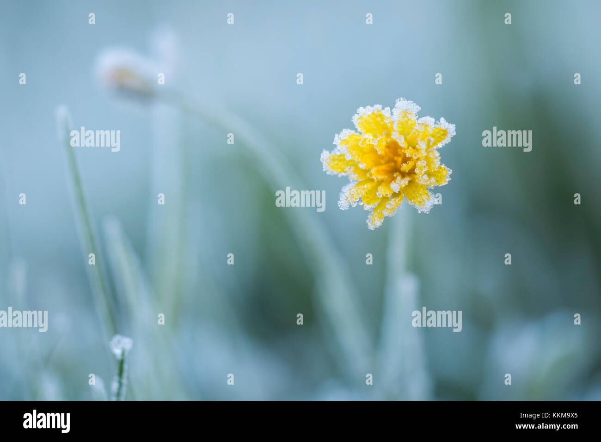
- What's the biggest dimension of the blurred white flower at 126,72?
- 0.5 inches
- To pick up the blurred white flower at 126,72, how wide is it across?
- 0.3 inches
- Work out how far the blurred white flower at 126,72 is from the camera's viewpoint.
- 6.3 inches
